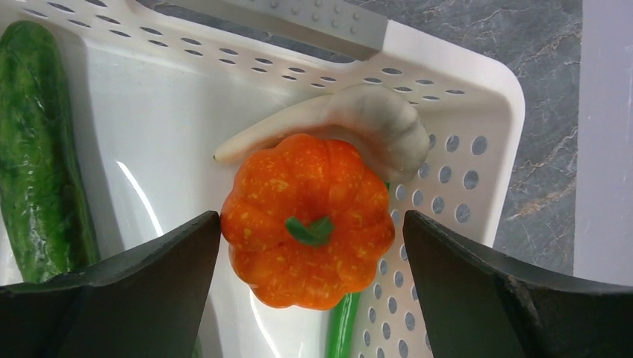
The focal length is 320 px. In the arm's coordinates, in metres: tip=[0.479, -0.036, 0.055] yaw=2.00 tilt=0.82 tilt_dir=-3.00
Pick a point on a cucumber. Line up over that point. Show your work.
Cucumber: pixel (45, 210)
Going straight down, the gripper lands at: (311, 216)
Error right in the image: about -0.108 m
Error up in the image: about 0.006 m
Image right, in the arm's axes = (cos(yaw), sin(yaw)) = (cos(2.00), sin(2.00)) = (-0.416, 0.909)
Image up, in the arm's axes = (-sin(yaw), cos(yaw)) = (-0.909, -0.416)
Move = error right * image right + error up * image up = -0.108 * (-0.416, 0.909) + 0.006 * (-0.909, -0.416) = (0.039, -0.101) m
Goal = tip + move = (0.479, -0.036) + (0.039, -0.101) = (0.518, -0.137) m
Length of the move = sqrt(0.039^2 + (-0.101)^2) = 0.108 m
Lined up before the move (within 0.02 m)? 0.108 >= 0.02, so no
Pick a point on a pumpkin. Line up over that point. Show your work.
Pumpkin: pixel (308, 231)
Going straight down, the gripper lands at: (311, 216)
Error right in the image: about -0.008 m
Error up in the image: about -0.002 m
Image right, in the arm's axes = (cos(yaw), sin(yaw)) = (cos(2.00), sin(2.00)) = (-0.416, 0.909)
Image up, in the arm's axes = (-sin(yaw), cos(yaw)) = (-0.909, -0.416)
Move = error right * image right + error up * image up = -0.008 * (-0.416, 0.909) + (-0.002) * (-0.909, -0.416) = (0.005, -0.006) m
Goal = tip + move = (0.479, -0.036) + (0.005, -0.006) = (0.484, -0.042) m
Length of the move = sqrt(0.005^2 + (-0.006)^2) = 0.008 m
Lined up before the move (within 0.02 m)? 0.008 < 0.02, so yes
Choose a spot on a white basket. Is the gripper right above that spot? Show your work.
White basket: pixel (170, 92)
Going straight down, the gripper lands at: (311, 216)
Error right in the image: about -0.062 m
Error up in the image: about 0.058 m
Image right, in the arm's axes = (cos(yaw), sin(yaw)) = (cos(2.00), sin(2.00)) = (-0.416, 0.909)
Image up, in the arm's axes = (-sin(yaw), cos(yaw)) = (-0.909, -0.416)
Move = error right * image right + error up * image up = -0.062 * (-0.416, 0.909) + 0.058 * (-0.909, -0.416) = (-0.027, -0.080) m
Goal = tip + move = (0.479, -0.036) + (-0.027, -0.080) = (0.452, -0.116) m
Length of the move = sqrt((-0.027)^2 + (-0.080)^2) = 0.084 m
Lined up (within 0.02 m)? 0.084 >= 0.02, so no
